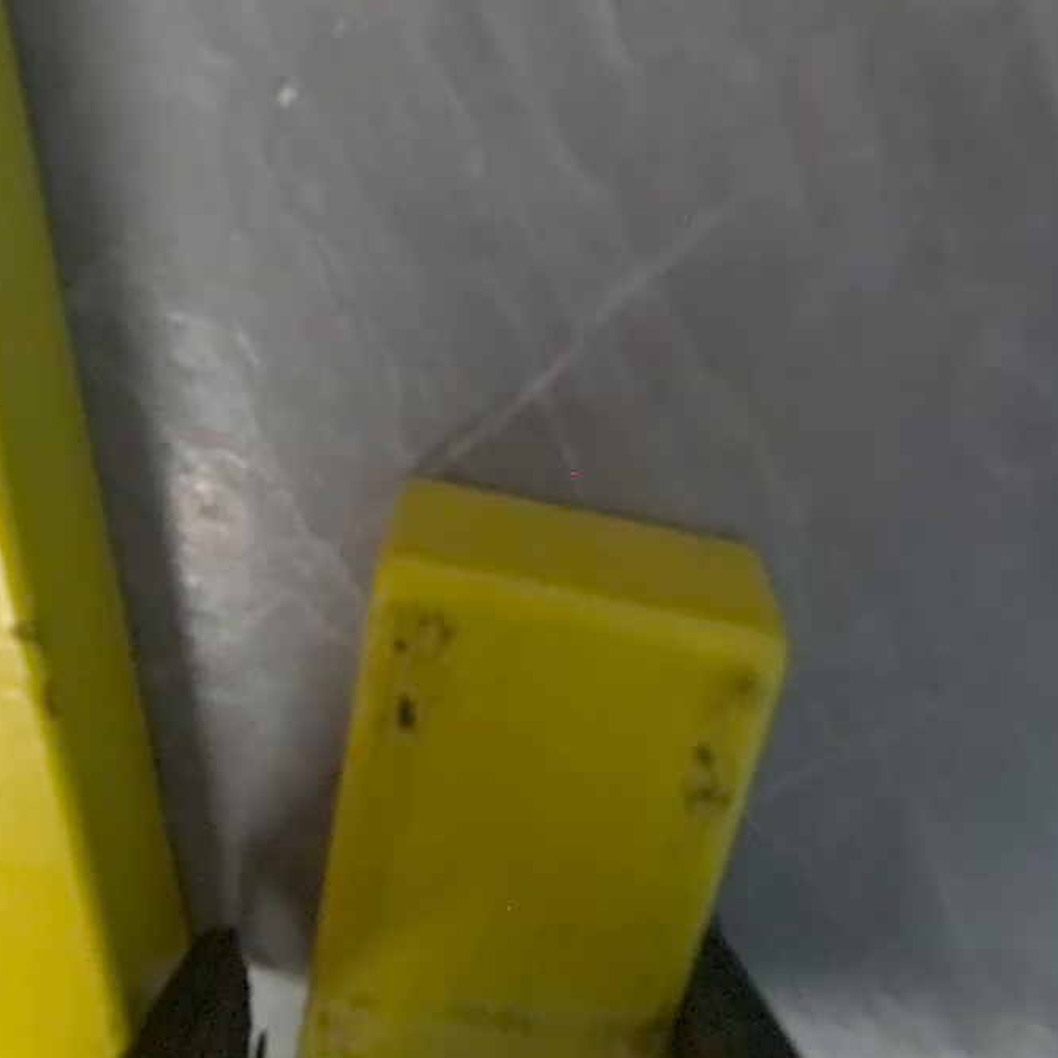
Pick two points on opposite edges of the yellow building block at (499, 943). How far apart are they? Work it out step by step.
Physical size ~ 2.9 cm
Endpoints: (319, 912), (690, 976)
Apparent size = sqrt((690 - 319)**2 + (976 - 912)**2) = 376 px
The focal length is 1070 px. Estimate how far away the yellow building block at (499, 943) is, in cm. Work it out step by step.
Depth = focal length * physical size / apparent size = 1070 * 2.9 / 376 = 8.3 cm
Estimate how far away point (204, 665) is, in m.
0.092
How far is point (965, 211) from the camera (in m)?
0.076
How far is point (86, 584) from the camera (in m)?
0.083
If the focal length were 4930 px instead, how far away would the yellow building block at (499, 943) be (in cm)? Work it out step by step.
Depth = focal length * physical size / apparent size = 4930 * 2.9 / 376 = 38.0 cm
